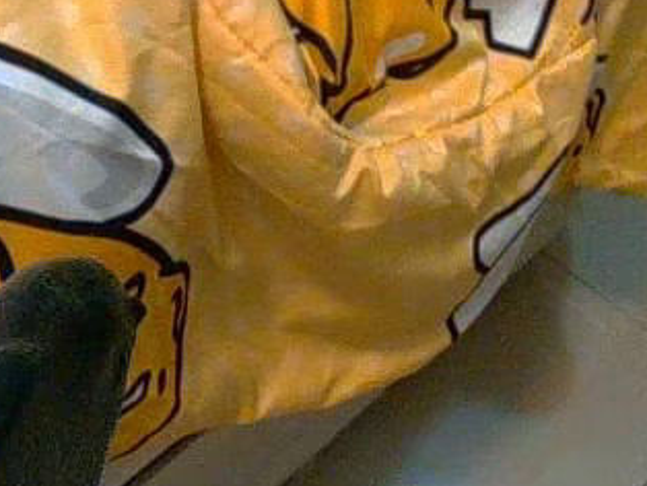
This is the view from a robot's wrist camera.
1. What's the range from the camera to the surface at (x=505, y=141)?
464 mm
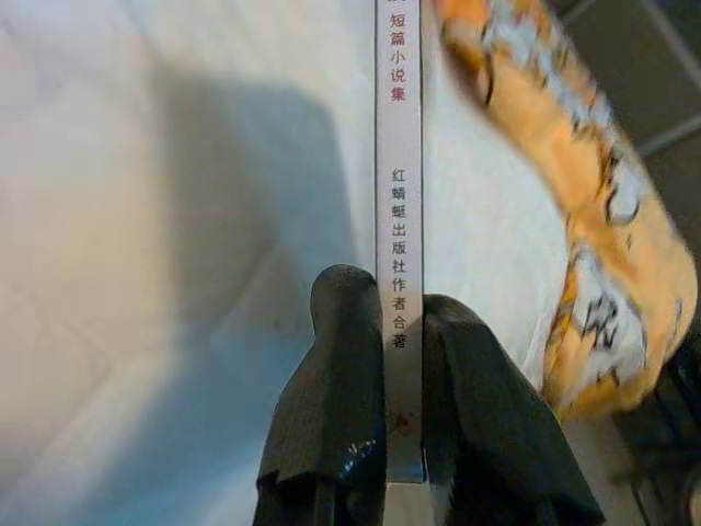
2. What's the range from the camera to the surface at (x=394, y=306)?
83 mm
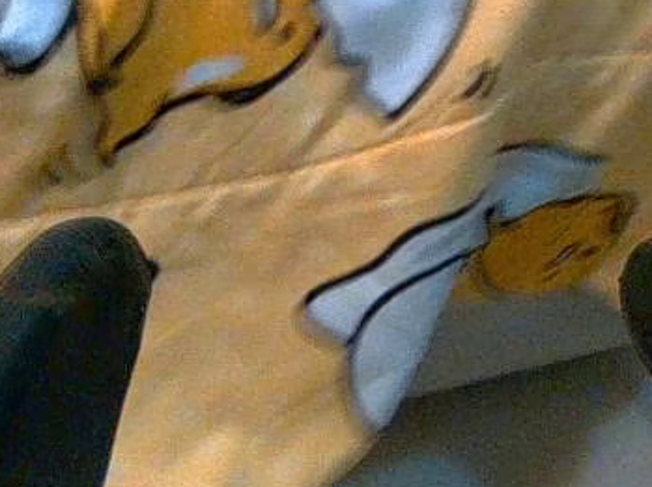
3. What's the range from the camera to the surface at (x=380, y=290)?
429 mm
